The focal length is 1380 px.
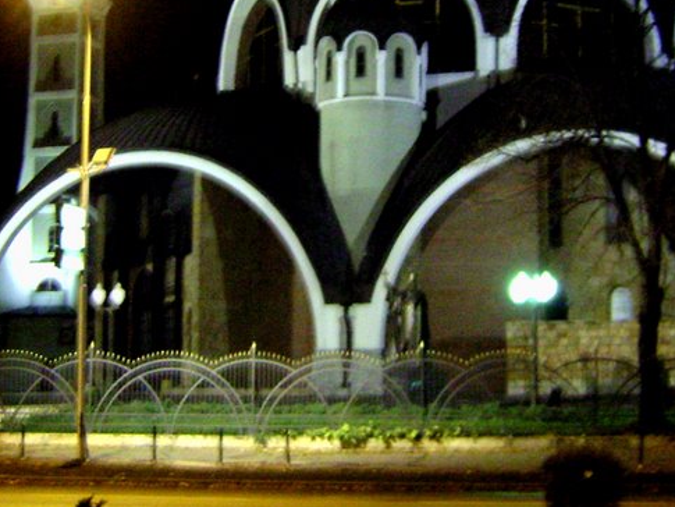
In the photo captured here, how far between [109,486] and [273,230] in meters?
18.2

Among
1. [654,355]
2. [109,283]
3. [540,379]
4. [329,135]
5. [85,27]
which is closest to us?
[85,27]

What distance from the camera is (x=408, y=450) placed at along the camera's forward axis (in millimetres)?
21790

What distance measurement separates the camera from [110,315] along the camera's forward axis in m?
38.7

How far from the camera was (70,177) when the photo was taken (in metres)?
33.8

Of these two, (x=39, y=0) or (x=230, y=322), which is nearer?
(x=230, y=322)

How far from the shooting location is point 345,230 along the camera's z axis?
33.4 metres

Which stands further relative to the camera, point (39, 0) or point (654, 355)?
point (39, 0)

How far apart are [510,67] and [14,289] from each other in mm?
15200

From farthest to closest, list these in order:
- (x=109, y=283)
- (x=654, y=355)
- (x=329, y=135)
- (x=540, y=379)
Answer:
(x=109, y=283) → (x=329, y=135) → (x=540, y=379) → (x=654, y=355)

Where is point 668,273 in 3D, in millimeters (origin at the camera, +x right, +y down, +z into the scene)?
(8485, 530, 35071)

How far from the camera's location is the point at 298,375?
79.8 feet

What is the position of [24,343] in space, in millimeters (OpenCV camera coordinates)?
(-8559, 2439, 38869)

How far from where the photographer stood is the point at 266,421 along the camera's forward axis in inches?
920

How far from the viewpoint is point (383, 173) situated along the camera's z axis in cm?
3357

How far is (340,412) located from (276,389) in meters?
1.44

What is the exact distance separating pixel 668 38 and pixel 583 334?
402 inches

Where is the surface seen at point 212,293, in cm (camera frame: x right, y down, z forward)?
(-332, 105, 3735)

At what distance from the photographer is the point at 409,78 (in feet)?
112

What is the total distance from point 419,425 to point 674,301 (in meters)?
14.7

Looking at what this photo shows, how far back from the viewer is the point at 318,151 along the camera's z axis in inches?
1364

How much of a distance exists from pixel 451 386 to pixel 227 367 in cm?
475
